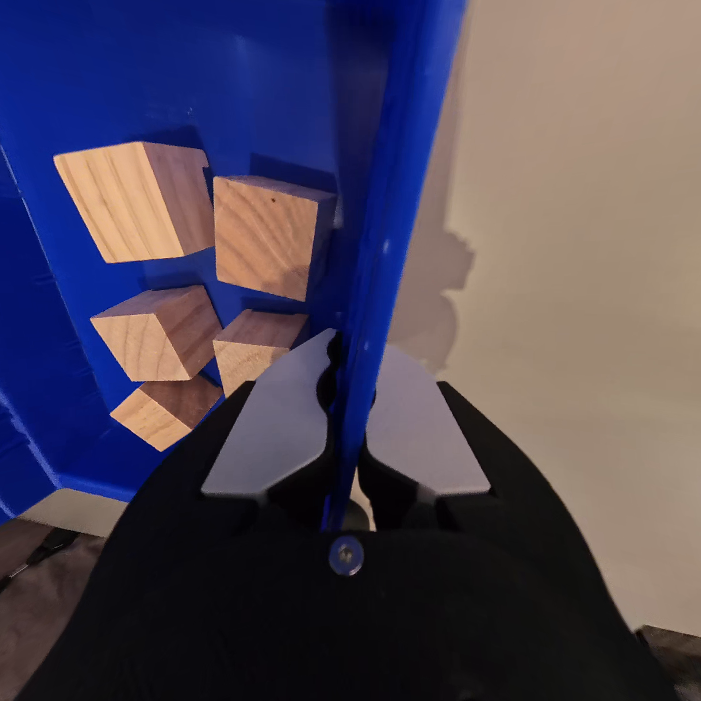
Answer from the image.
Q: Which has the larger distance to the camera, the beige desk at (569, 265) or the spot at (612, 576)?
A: spot at (612, 576)
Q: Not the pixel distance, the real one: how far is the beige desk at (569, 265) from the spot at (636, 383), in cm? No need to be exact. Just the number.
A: 9
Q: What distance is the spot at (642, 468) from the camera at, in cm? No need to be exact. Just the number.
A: 20
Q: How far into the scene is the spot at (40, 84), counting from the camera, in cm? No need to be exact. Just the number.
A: 13
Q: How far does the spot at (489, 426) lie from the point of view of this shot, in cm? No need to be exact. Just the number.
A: 8
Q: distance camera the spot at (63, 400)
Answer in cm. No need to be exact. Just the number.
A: 19
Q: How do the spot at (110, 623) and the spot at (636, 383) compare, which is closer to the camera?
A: spot at (110, 623)
